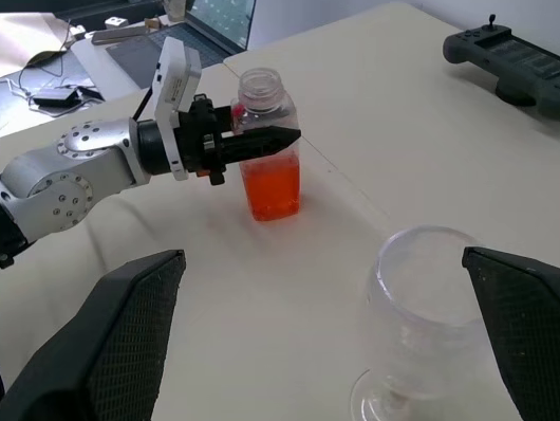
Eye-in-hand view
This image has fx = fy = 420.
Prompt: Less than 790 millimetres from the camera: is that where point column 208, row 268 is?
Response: Yes.

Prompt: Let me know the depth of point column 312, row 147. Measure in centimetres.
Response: 52.7 centimetres.

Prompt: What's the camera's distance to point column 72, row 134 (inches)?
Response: 14.0 inches.

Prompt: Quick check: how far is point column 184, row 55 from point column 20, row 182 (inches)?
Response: 6.4 inches.

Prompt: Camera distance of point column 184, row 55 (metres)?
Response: 0.310 metres.

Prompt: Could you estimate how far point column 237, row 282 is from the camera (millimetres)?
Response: 393 millimetres.

